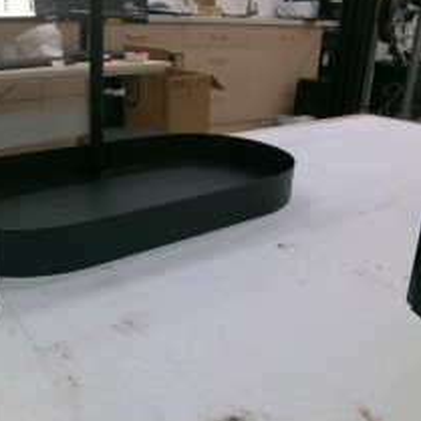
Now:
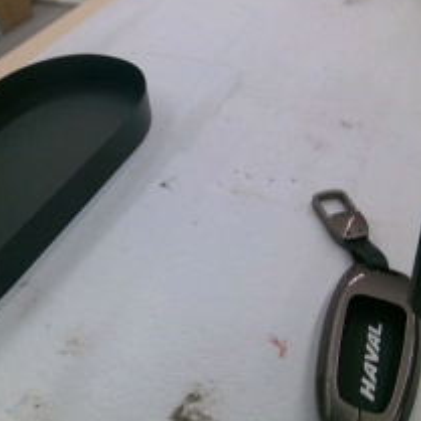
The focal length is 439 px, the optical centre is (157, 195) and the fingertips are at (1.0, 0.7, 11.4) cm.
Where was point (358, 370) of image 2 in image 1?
out of view
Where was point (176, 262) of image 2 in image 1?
[268, 304]
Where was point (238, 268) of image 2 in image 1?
[339, 333]
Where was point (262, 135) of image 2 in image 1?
[407, 242]
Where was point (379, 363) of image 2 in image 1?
out of view
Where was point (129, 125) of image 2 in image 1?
[255, 189]
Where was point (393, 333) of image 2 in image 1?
out of view
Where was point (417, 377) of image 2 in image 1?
out of view
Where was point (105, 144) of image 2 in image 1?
[221, 191]
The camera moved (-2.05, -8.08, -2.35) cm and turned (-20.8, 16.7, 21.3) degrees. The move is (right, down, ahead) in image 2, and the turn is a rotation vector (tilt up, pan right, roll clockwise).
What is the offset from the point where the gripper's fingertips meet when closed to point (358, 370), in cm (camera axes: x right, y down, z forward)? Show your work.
In image 1: out of view, so can't triangulate
Depth ≈ 18.9 cm
Right of the camera = (x − centre x) × depth ÷ focal length = (358 − 157) × 18.9 ÷ 439 = 8.7 cm
Down from the camera = (y − centre y) × depth ÷ focal length = (370 − 195) × 18.9 ÷ 439 = 7.5 cm
From the fingertips = (right, down, depth) − fingertips = (8.7, 7.5, 18.9) − (1.0, 0.7, 11.4) = (7.7, 6.8, 7.5) cm
Between the fingers? no
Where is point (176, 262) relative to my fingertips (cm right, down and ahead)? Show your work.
In image 1: (268, 304)
Lens distortion: small
With the camera's turn undone = (268, 304) rotated by (20.8, -16.7, -21.3) degrees = (140, 121)
Parallax in y = 121 − 262 = -141 px
Pixels from centre = 121 − 195 = -74 px
Depth = (focal length × move down − pixels from centre × move ahead) ÷ parallax = (439 × (-8.08) − (-74) × (-2.35)) ÷ (-141) = (-3547.12 − 173.9) ÷ (-141) = -3721.02 ÷ (-141) = 26.4 cm
Right of the camera = (x − centre x) × depth ÷ focal length = (176 − 157) × 26.4 ÷ 439 = 1.1 cm
Down from the camera = (y − centre y) × depth ÷ focal length = (262 − 195) × 26.4 ÷ 439 = 4.0 cm
From the fingertips = (right, down, depth) − fingertips = (1.1, 4.0, 26.4) − (1.0, 0.7, 11.4) = (0.1, 3.3, 15.0) cm
Between the fingers? no
